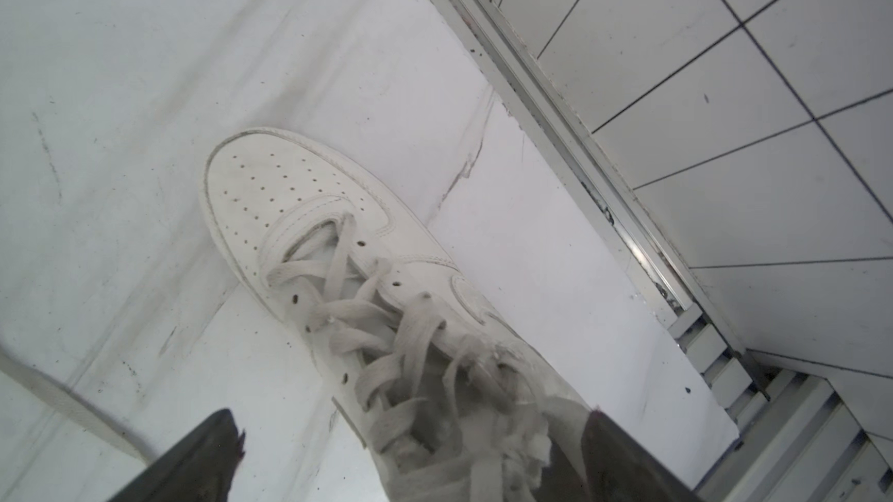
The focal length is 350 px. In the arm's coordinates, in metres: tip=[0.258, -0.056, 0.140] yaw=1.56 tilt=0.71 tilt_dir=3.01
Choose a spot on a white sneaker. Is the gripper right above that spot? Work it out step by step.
White sneaker: pixel (391, 328)
Where the gripper would land: (407, 413)
Error right in the image ~ -0.005 m
Error up in the image ~ 0.025 m
Image right, in the arm's axes = (cos(yaw), sin(yaw)) = (cos(1.56), sin(1.56)) = (0.011, 1.000)
Image up, in the arm's axes = (-sin(yaw), cos(yaw)) = (-1.000, 0.011)
Move = error right * image right + error up * image up = -0.005 * (0.011, 1.000) + 0.025 * (-1.000, 0.011) = (-0.025, -0.005) m
Target = tip + move = (0.258, -0.056) + (-0.025, -0.005) = (0.233, -0.061) m
Distance to move = sqrt((-0.025)**2 + (-0.005)**2) = 0.025 m
Lined up (within 0.02 m)? 0.025 >= 0.02, so no
